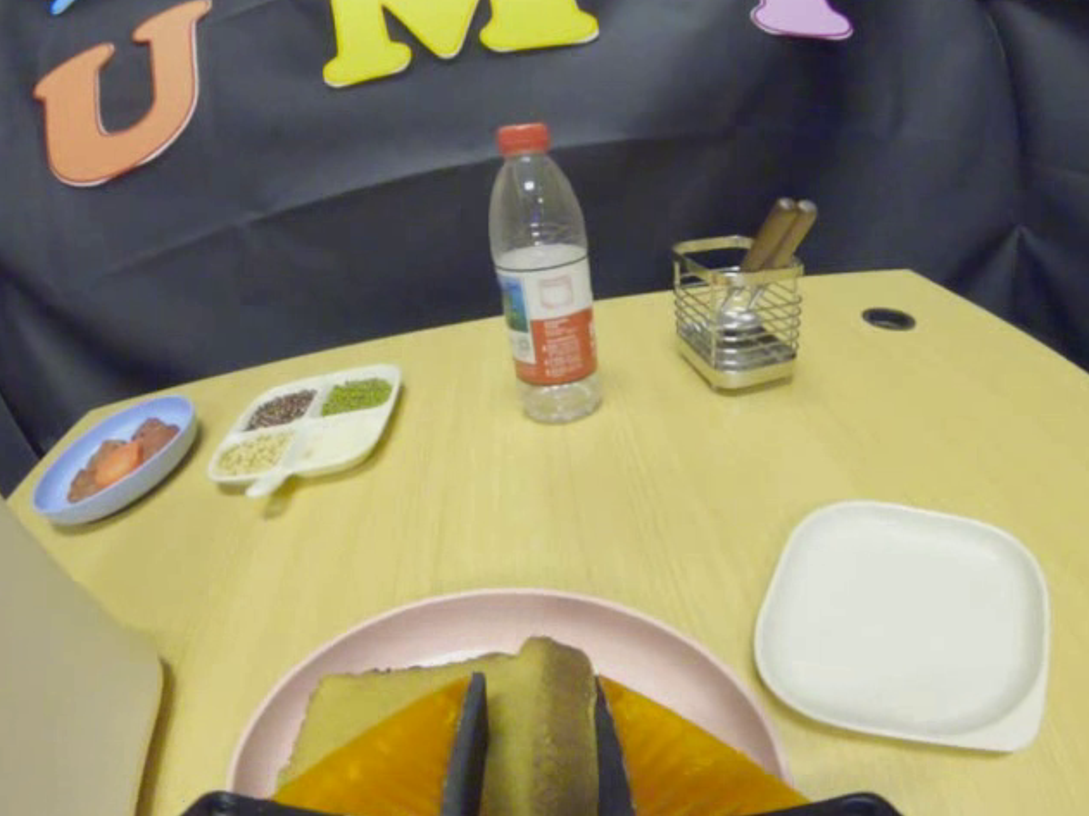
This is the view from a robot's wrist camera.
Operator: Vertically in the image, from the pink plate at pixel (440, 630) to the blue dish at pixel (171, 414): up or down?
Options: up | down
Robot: up
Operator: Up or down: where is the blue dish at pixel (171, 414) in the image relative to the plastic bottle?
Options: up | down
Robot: down
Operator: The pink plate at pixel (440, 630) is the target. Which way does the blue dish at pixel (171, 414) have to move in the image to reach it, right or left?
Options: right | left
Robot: right
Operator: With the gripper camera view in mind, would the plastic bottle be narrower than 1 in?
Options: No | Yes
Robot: No
